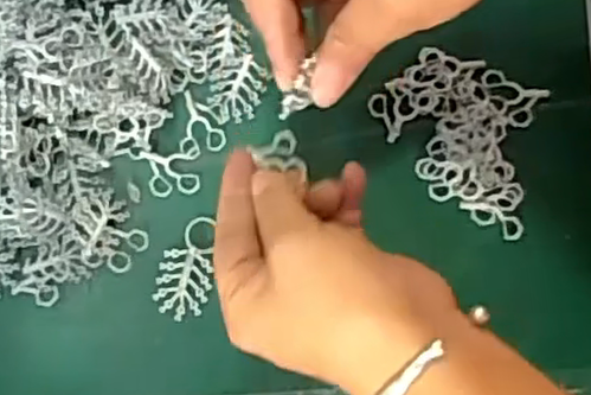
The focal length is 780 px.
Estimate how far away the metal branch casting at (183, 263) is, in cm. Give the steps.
Edges: (198, 217), (177, 322)
True span ≈ 5.5 cm
Apparent span = √((198 − 177)² + (322 − 217)²) = 107 px
Depth = focal length × true span ÷ apparent span = 780 × 5.5 ÷ 107 = 40.1 cm
